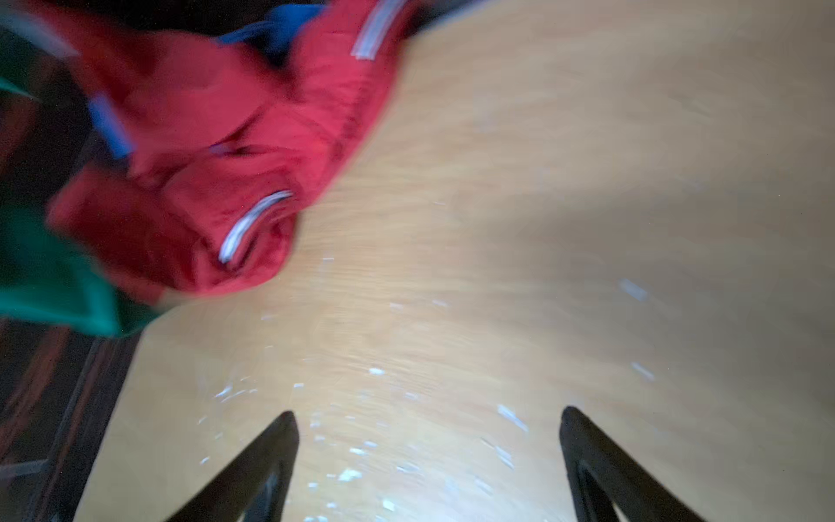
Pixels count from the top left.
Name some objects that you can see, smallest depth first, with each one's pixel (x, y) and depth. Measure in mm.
- red cloth: [230, 146]; 379 mm
- blue cloth: [282, 23]; 395 mm

